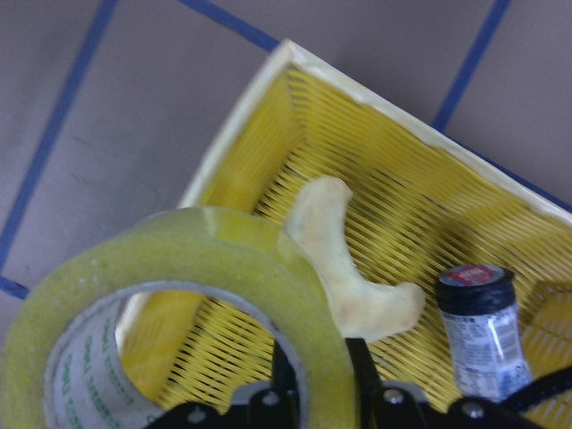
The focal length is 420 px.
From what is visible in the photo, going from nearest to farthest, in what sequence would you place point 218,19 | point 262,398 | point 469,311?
point 262,398, point 469,311, point 218,19

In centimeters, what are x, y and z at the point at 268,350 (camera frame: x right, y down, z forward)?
(-1.4, 9.9, 30.3)

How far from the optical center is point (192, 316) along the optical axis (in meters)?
0.293

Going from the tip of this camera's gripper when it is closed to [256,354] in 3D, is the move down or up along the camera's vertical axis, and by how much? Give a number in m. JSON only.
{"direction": "down", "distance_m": 0.043}

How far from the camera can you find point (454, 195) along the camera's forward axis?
0.876 ft

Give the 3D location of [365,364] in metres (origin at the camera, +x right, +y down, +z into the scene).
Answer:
(0.026, 0.049, 0.136)

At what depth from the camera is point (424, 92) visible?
0.288 metres

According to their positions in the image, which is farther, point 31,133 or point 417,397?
point 31,133

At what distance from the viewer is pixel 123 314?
0.221m

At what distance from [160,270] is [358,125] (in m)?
0.173

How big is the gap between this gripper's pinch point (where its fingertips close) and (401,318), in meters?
0.129

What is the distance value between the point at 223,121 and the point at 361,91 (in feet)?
0.334

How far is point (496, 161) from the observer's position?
29.5cm

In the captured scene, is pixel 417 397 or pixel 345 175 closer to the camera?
pixel 417 397

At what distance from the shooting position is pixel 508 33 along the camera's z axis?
0.284 meters

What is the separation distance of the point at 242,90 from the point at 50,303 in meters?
0.204

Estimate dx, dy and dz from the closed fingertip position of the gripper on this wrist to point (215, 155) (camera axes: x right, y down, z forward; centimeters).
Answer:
(-5.1, -9.0, 6.5)

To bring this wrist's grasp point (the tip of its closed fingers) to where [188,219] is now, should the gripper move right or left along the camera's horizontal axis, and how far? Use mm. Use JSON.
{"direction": "left", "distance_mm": 44}

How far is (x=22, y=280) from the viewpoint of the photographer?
0.974 ft

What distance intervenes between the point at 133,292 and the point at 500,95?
0.279 meters

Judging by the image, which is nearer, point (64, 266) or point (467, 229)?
point (64, 266)

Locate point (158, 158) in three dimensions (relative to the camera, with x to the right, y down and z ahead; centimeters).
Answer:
(-8.9, -4.0, 28.9)

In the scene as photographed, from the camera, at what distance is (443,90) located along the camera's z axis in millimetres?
288

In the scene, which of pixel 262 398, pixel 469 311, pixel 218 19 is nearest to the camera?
pixel 262 398

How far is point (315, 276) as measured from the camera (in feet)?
0.508

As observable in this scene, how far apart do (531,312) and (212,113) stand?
0.272 metres

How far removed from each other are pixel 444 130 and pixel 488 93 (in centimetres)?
3.9
